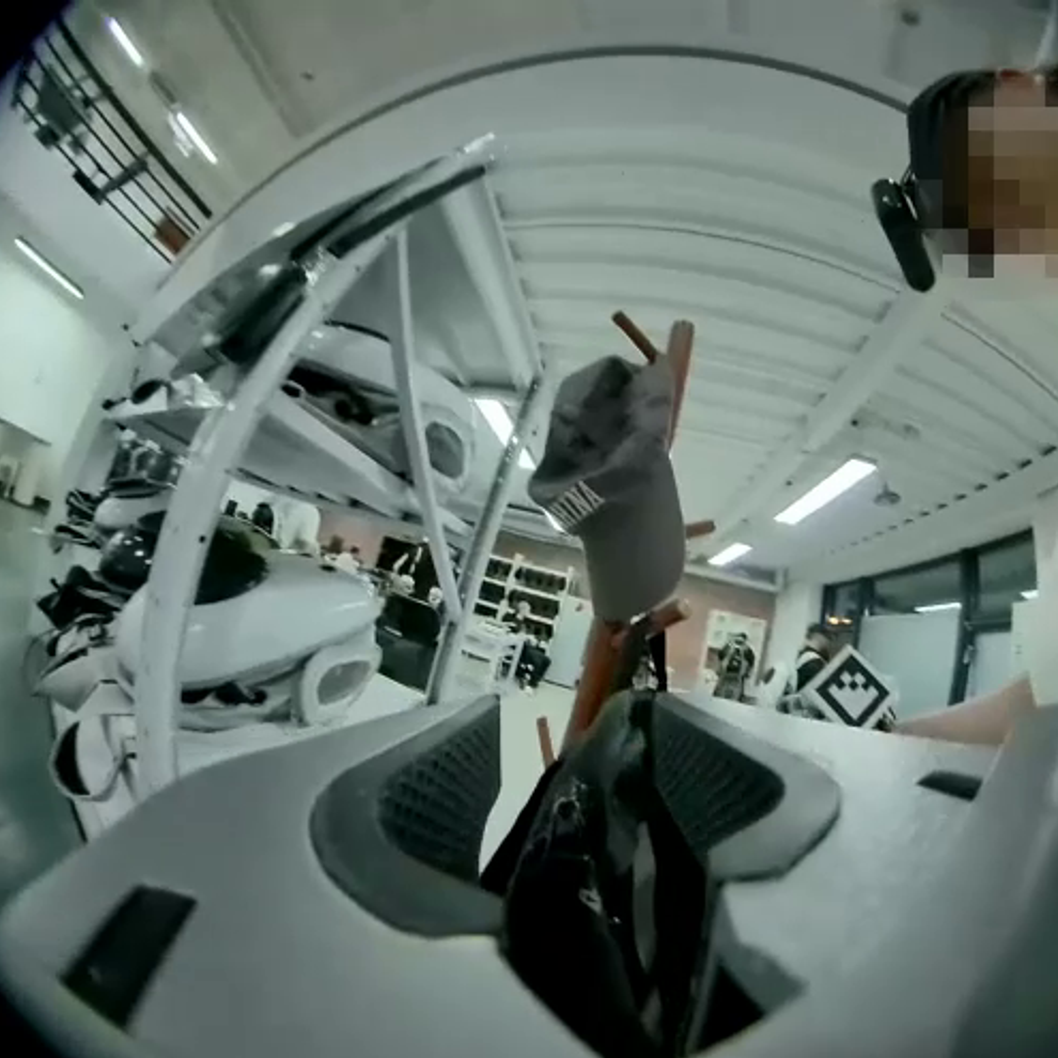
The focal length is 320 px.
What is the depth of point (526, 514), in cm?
488.0
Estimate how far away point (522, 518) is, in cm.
493.0
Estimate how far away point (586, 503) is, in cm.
26.4
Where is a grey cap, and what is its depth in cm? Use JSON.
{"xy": [605, 477], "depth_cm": 25.6}
